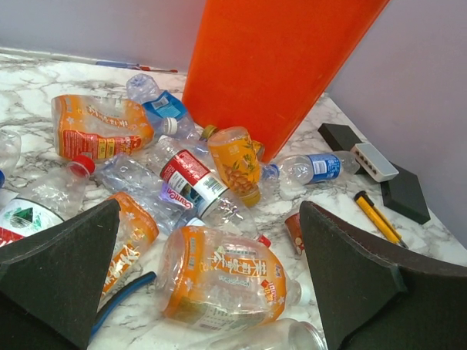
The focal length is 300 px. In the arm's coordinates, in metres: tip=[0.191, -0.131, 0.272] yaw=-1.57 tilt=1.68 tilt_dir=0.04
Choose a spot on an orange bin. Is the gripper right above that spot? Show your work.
Orange bin: pixel (274, 40)
Spot straight below the gripper: below the picture
Error right in the picture ≈ 0.103 m
Error up in the picture ≈ 0.386 m
Picture right, in the arm's axes = (cos(yaw), sin(yaw)) = (cos(-1.57), sin(-1.57)) = (0.001, -1.000)
Picture up, in the arm's axes = (-sin(yaw), cos(yaw)) = (1.000, 0.001)
Move = error right × picture right + error up × picture up = 0.103 × (0.001, -1.000) + 0.386 × (1.000, 0.001) = (0.386, -0.103) m
Goal = tip + move = (0.191, -0.131) + (0.386, -0.103) = (0.577, -0.234) m
Distance to move = √(0.386² + (-0.103)²) = 0.400 m
Lined up (within 0.02 m)? 0.400 ≥ 0.02, so no
